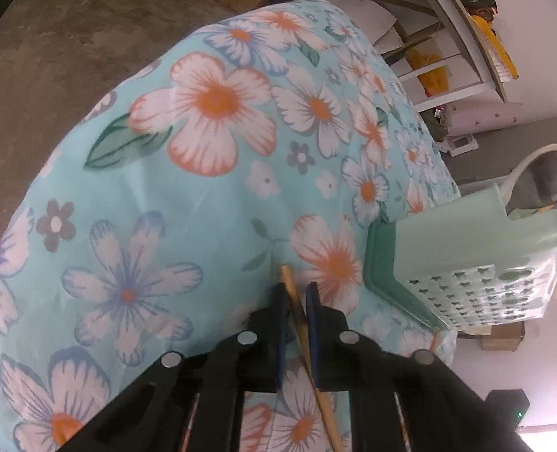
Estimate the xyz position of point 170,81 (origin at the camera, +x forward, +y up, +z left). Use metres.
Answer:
(0.085, 0.063, 0.048)

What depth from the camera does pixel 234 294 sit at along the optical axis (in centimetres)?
8.7

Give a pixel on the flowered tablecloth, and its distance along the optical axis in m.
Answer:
(197, 189), 0.083 m

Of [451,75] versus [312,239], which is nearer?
[312,239]

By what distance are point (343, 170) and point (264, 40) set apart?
4.03 inches

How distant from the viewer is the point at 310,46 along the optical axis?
151 millimetres

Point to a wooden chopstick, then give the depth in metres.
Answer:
(292, 290), 0.099 metres

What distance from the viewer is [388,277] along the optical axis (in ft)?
0.49

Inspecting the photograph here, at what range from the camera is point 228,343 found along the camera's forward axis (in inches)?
2.81

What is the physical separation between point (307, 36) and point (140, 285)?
206 mm

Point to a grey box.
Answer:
[521,154]

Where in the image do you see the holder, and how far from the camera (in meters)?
(478, 260), 0.101 meters

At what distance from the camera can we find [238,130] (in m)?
0.10

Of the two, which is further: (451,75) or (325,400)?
(451,75)

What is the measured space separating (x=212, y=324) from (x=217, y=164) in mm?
59

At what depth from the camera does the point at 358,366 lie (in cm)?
6.1

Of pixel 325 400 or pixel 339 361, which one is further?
pixel 325 400

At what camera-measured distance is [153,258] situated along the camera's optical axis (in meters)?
0.07

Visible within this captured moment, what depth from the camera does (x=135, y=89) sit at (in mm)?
79

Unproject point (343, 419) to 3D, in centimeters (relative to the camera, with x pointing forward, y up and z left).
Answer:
(11.6, -12.5, -4.0)

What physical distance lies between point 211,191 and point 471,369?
76.77 inches
